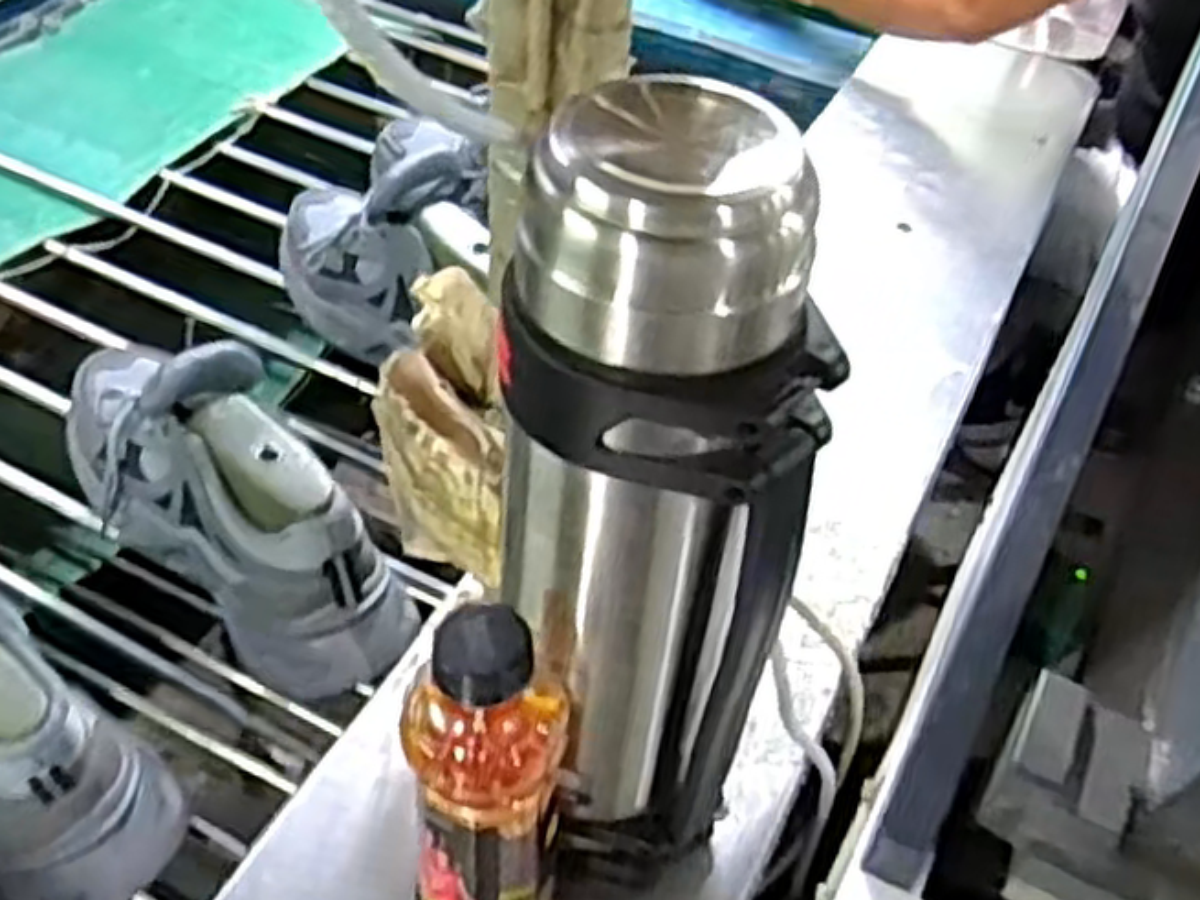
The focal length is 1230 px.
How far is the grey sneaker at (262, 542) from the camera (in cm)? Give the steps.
Edge pixels: (122, 348), (343, 695)
Real size across the line of sight ≈ 25.6 cm
Apparent size = sqrt((343 - 122)^2 + (695 - 348)^2) = 411 px
Depth = focal length * real size / apparent size = 1230 * 25.6 / 411 = 76.6 cm
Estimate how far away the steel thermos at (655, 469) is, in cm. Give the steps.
Edge pixels: (674, 74), (674, 858)
Real size across the line of sight ≈ 33.5 cm
Apparent size = 858 - 74 = 784 px
Depth = focal length * real size / apparent size = 1230 * 33.5 / 784 = 52.6 cm
